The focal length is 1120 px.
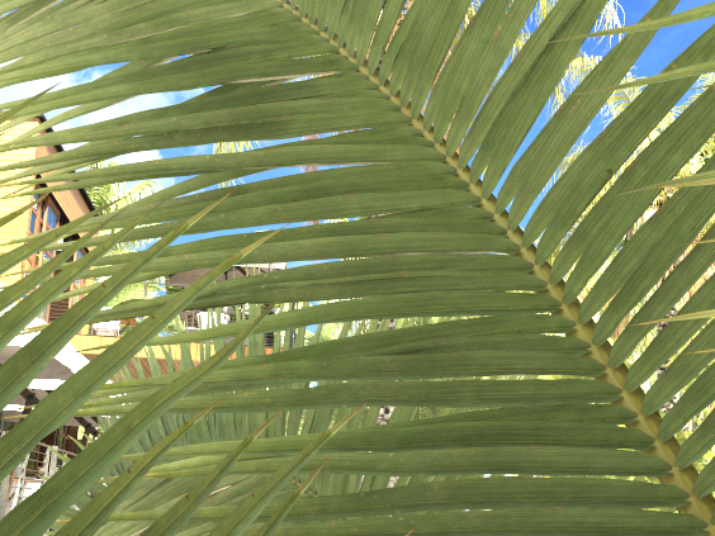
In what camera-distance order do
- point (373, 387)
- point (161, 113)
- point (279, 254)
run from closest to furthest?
point (373, 387) < point (279, 254) < point (161, 113)

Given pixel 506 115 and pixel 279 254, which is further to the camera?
pixel 506 115

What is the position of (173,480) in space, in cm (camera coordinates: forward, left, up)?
(166, 27, -32)

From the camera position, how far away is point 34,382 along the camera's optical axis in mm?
11496

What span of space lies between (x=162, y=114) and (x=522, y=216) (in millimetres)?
298

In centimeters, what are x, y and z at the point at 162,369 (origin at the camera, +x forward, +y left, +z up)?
(2030, 355, -185)

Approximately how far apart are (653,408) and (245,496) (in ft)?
2.89

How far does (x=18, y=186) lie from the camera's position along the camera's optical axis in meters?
19.0

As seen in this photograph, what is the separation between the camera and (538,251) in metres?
0.75

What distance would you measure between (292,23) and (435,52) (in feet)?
0.58

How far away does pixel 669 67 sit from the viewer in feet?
2.54

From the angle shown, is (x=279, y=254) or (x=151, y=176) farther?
(x=151, y=176)

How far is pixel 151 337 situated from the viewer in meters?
0.45

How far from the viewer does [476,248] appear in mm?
757

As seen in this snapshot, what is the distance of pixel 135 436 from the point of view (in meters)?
0.44

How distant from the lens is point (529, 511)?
0.61 metres

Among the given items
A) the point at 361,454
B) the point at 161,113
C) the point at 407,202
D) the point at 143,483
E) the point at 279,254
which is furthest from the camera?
the point at 143,483

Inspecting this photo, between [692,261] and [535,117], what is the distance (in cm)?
15

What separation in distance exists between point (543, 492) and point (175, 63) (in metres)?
0.49

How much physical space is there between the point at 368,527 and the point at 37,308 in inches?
8.9

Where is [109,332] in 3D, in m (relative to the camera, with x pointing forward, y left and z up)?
(20.99, 4.69, -1.23)

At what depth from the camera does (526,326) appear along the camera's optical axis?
72cm
